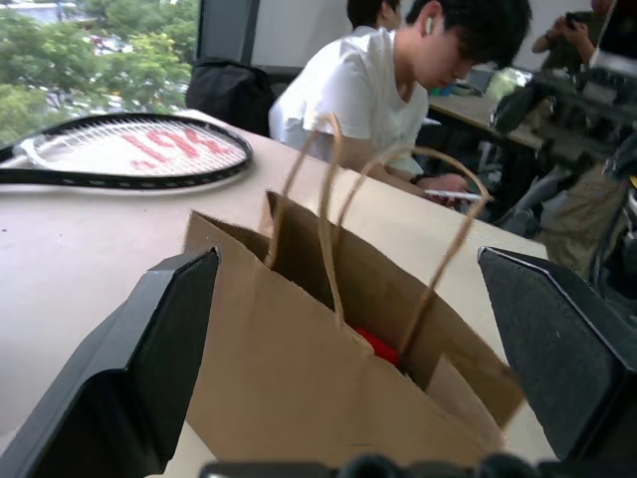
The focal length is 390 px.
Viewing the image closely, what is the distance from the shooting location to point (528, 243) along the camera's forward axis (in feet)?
2.19

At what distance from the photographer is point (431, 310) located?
196 mm

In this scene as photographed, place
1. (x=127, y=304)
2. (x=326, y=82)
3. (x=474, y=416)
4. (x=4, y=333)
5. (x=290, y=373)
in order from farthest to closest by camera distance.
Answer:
(x=326, y=82), (x=4, y=333), (x=290, y=373), (x=474, y=416), (x=127, y=304)

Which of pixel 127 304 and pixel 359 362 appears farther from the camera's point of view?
pixel 359 362

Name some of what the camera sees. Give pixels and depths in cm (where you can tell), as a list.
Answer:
- person (368, 80): 82.6 cm
- red plush toy (378, 345)

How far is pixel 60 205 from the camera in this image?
0.42 metres

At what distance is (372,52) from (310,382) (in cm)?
80.9

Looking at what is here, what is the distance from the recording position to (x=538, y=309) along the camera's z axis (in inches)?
3.13

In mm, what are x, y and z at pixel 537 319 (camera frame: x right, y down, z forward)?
(45, 16, 80)

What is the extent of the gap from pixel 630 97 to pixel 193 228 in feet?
0.88

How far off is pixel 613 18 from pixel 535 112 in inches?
2.46

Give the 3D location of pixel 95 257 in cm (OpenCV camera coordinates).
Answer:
(-21.3, 1.6, 37.1)

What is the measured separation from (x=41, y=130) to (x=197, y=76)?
18.45 inches

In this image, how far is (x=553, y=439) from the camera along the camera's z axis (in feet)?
0.24

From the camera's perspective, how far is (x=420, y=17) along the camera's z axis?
80.4cm

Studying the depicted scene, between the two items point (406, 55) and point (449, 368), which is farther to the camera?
point (406, 55)

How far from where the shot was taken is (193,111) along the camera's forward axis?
792 millimetres

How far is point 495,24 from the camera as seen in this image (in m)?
0.74
